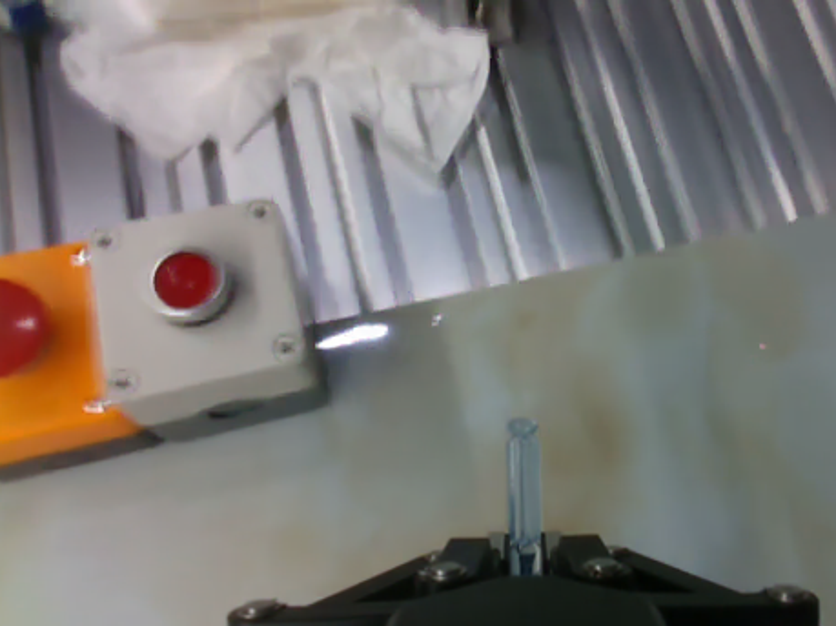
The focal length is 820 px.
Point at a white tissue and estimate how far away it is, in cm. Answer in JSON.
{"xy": [188, 91], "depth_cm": 42.8}
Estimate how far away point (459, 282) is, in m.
0.42
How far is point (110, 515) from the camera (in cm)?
36.1
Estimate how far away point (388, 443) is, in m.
0.39
